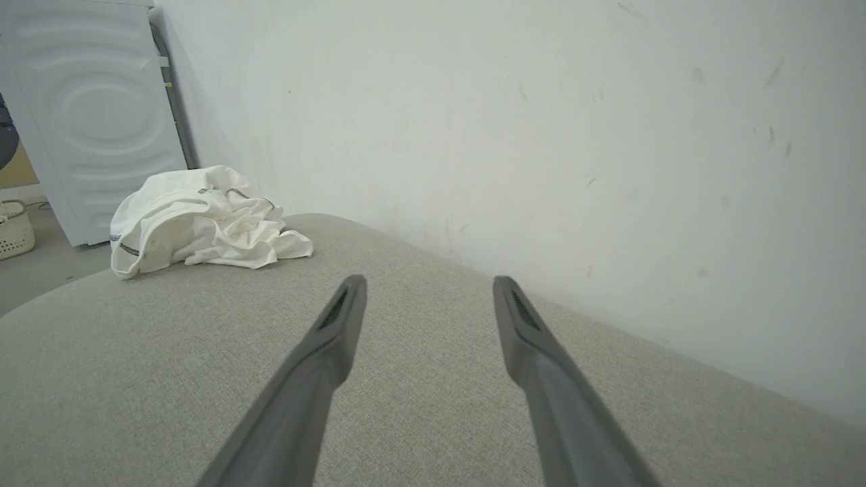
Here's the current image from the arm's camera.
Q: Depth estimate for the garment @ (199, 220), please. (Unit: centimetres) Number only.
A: 39.6
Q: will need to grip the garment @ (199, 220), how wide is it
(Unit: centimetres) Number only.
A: 13.0
